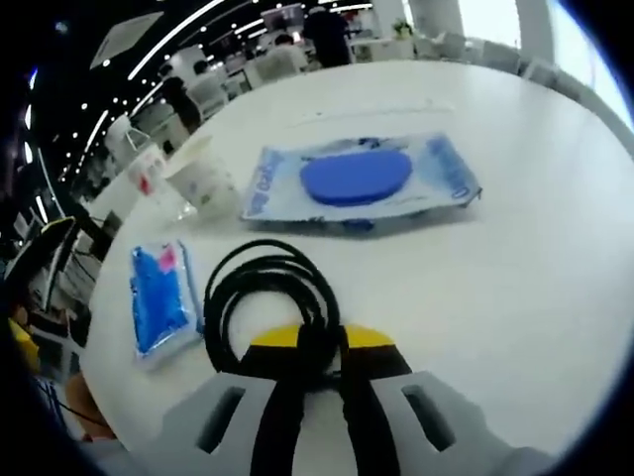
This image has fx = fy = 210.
* **the point at (456, 342) distance from viewpoint:** 9.3 centimeters.
* **the point at (365, 278) distance from viewpoint:** 13.6 centimeters.
* **the point at (296, 320) distance from viewpoint:** 13.0 centimeters.
